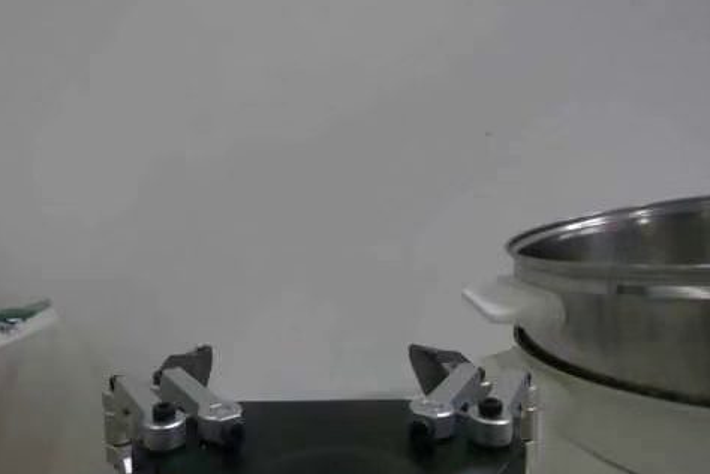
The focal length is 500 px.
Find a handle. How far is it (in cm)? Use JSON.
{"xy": [510, 302], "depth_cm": 33.3}
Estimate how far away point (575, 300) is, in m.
0.30
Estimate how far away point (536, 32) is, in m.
0.61
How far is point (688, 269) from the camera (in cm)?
24.2
